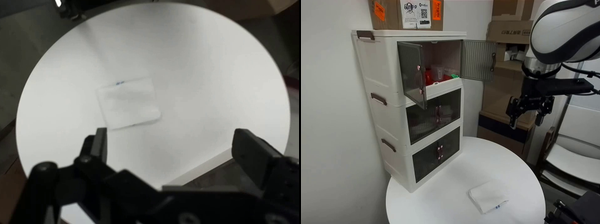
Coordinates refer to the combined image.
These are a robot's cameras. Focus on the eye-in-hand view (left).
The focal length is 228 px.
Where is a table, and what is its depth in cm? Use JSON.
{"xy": [225, 78], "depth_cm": 70.8}
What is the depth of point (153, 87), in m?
0.708
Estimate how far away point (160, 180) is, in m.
0.816
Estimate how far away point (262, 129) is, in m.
0.749
